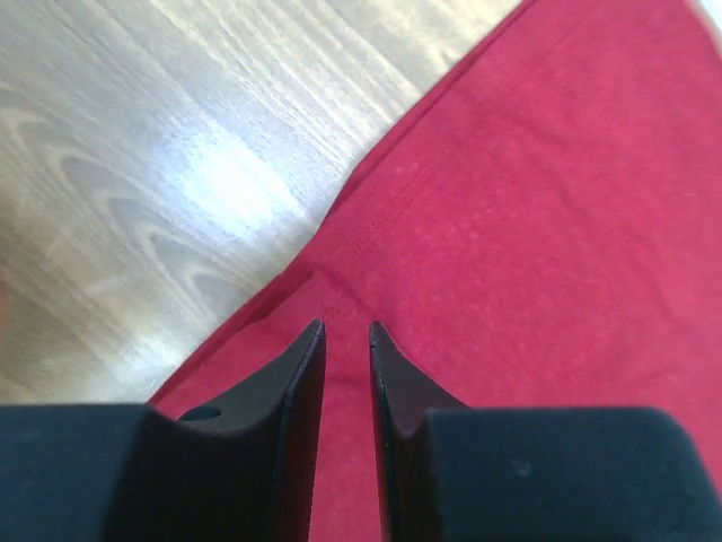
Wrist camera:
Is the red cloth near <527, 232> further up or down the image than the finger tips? up
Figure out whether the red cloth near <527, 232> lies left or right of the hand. right
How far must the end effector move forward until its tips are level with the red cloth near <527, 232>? about 9.1 cm
